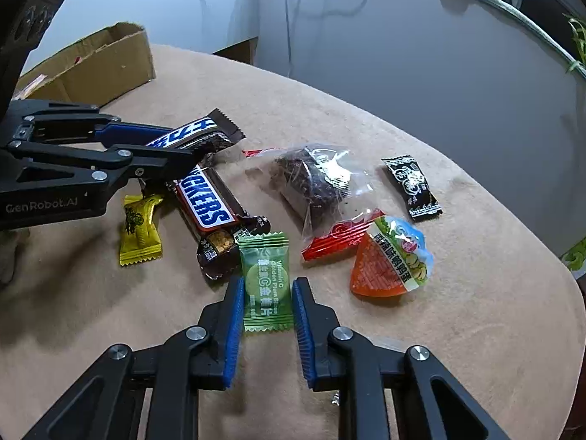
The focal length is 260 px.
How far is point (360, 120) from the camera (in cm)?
19.4
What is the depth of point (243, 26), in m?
0.56
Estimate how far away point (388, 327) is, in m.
0.11
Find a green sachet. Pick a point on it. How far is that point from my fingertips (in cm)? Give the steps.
Where the fingertips would meet: pixel (266, 292), depth ≈ 12.9 cm
Green sachet: pixel (267, 287), depth ≈ 11.6 cm
Forward = object depth - fingertip depth = 11.6 - 12.9 = -1.3 cm
Right of the fingertips ≈ 0.0 cm
Down from the fingertips ≈ -0.6 cm
Straight-line distance = sqrt(forward^2 + right^2 + down^2) = sqrt((-1.3)^2 + 0.0^2 + (-0.6)^2) = 1.4 cm
